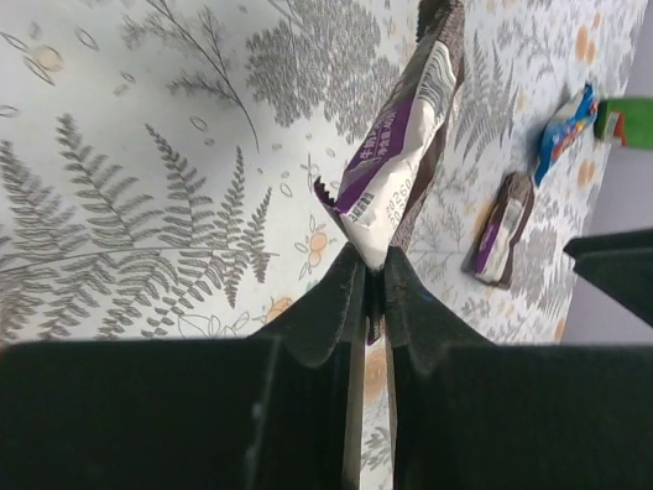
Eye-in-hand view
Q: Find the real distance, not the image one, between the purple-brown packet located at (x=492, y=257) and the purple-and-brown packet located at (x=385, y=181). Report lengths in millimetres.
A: I get 310 millimetres.
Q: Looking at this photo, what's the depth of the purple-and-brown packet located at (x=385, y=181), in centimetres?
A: 13 centimetres from the camera.
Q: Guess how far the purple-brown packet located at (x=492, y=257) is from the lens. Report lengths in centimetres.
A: 42 centimetres.
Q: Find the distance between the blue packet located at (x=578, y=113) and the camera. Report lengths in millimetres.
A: 502 millimetres from the camera.
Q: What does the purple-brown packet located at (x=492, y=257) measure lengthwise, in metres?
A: 0.11 metres end to end.
